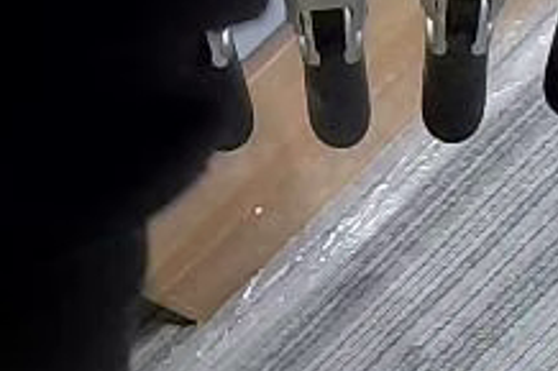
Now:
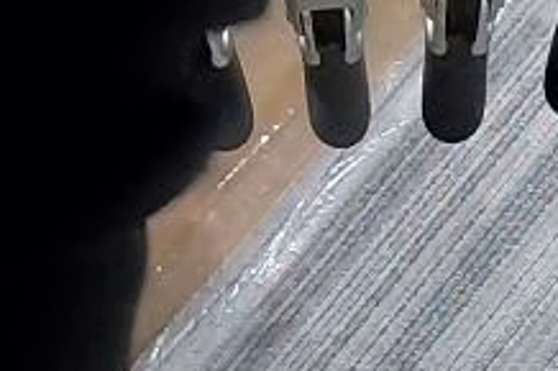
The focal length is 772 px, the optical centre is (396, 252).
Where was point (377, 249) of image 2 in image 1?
[478, 211]
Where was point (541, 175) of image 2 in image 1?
out of view
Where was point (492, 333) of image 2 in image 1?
out of view
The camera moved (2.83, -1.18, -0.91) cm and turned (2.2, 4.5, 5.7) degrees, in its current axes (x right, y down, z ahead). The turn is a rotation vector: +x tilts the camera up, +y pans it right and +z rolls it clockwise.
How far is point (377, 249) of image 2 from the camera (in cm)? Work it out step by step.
Match in image 1: (478, 211)
Lens distortion: small
Corrected for the turn = (478, 211) rotated by (-2.2, -4.5, -5.7) degrees = (414, 236)
Disparity in x = 414 - 377 = 37 px
Pixels from centre = 414 - 396 = 18 px
Depth = (focal length · move right - pixels from centre · move ahead) / disparity = (772 · 2.83 - 18 · (-0.91)) / 37 = (2184.76 - (-16.38)) / 37 = 2201.14 / 37 = 59.5 cm
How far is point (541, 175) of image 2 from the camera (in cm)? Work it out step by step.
Match in image 1: out of view, so can't triangulate
Estimated depth ≈ 60.5 cm
